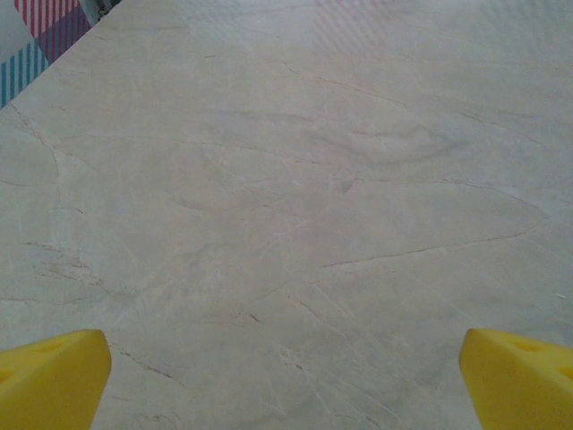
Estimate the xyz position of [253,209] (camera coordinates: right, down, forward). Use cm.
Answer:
(-1.5, -0.4, 18.9)

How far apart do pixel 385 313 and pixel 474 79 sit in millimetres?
201

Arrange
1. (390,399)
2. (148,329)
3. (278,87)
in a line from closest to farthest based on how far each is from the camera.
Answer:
(390,399), (148,329), (278,87)

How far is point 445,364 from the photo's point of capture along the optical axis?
137 millimetres

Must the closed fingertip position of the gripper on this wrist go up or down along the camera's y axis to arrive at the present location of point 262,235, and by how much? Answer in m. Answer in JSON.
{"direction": "up", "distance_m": 0.026}

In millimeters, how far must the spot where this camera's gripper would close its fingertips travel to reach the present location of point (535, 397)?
55

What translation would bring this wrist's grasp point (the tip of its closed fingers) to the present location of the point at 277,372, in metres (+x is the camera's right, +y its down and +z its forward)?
(-0.002, 0.026, 0.045)

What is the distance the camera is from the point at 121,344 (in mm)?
147

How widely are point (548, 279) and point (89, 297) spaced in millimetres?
210

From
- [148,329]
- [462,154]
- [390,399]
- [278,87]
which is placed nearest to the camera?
[390,399]

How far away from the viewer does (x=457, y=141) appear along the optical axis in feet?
0.705

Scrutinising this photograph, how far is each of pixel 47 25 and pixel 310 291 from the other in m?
0.406

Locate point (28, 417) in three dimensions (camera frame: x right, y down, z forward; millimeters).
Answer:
(-48, 38, 66)

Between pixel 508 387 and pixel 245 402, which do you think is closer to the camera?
pixel 508 387

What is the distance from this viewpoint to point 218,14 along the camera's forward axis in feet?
1.110

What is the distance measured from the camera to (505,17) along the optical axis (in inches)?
12.25

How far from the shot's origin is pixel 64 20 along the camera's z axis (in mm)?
385

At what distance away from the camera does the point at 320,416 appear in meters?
0.128

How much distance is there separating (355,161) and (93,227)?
150 mm

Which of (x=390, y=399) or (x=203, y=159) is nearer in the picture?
(x=390, y=399)

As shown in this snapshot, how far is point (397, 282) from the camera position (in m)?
0.159

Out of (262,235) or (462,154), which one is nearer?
(262,235)

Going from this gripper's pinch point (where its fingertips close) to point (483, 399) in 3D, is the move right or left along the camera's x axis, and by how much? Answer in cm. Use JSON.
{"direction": "right", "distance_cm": 4.8}

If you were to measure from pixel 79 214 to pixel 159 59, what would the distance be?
16.3 centimetres

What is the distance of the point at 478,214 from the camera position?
0.593ft

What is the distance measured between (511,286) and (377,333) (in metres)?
0.066

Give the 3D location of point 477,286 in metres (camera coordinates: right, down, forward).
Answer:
(0.088, 0.031, 0.157)
